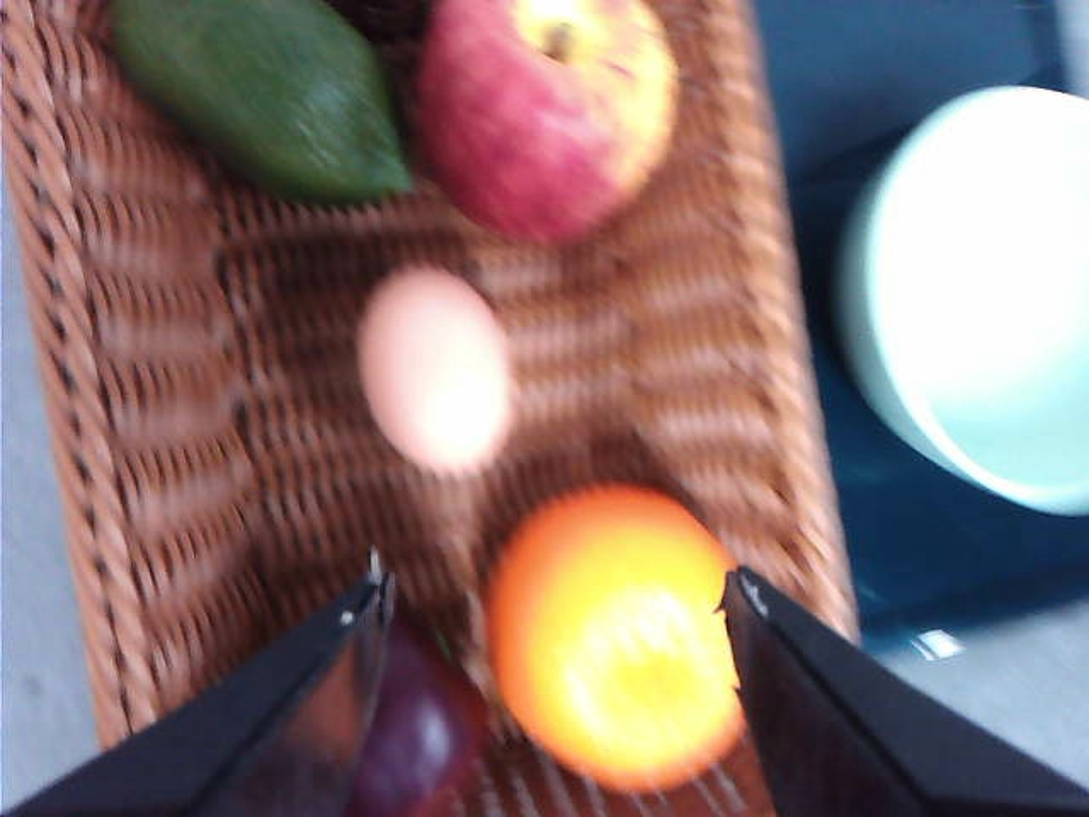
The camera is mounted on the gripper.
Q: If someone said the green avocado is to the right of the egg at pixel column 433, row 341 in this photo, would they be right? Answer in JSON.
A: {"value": "no"}
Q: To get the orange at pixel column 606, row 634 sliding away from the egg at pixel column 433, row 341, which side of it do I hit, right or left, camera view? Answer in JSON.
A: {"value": "left"}
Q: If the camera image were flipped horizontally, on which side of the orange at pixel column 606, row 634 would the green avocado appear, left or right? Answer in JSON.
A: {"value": "right"}
